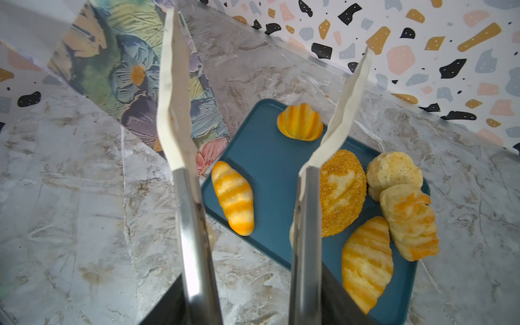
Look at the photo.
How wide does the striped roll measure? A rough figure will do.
0.06 m

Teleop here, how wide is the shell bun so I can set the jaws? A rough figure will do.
0.08 m

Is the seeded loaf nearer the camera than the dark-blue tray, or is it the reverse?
the seeded loaf

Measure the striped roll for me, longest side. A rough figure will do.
0.13 m

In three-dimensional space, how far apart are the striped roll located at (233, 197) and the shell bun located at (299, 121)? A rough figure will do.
0.18 m

